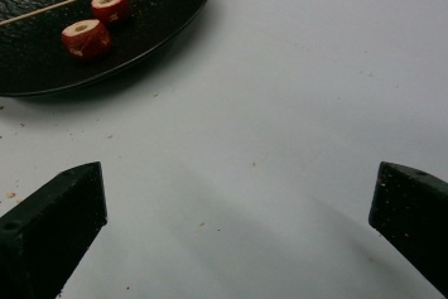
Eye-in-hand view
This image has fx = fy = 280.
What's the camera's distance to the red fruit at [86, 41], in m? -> About 0.179m
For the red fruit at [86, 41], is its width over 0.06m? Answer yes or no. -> No
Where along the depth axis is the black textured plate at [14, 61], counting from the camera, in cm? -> About 20.7cm
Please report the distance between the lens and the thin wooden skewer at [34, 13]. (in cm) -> About 24.9cm
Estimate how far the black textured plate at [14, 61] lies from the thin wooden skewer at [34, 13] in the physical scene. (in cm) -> About 7.2cm
